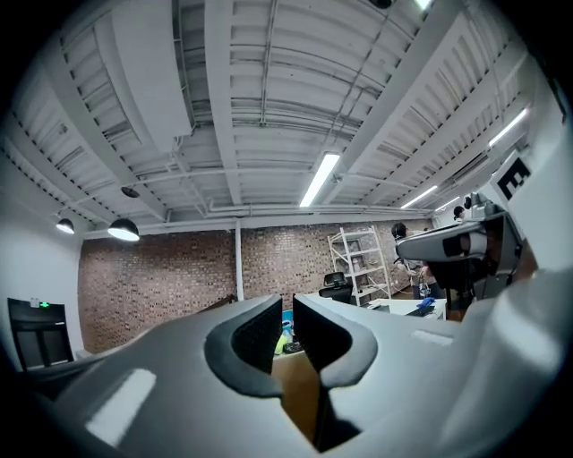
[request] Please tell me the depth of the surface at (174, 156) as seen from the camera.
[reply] From the viewpoint of this photo, the surface at (174, 156) is 123 cm away.
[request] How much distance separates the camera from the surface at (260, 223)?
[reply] The distance between the lens and the surface at (260, 223) is 304 cm.
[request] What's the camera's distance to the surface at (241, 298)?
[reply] The distance between the lens and the surface at (241, 298) is 230 cm.
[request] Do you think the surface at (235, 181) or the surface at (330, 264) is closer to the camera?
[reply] Measured from the camera, the closer of the surface at (235, 181) and the surface at (330, 264) is the surface at (235, 181).
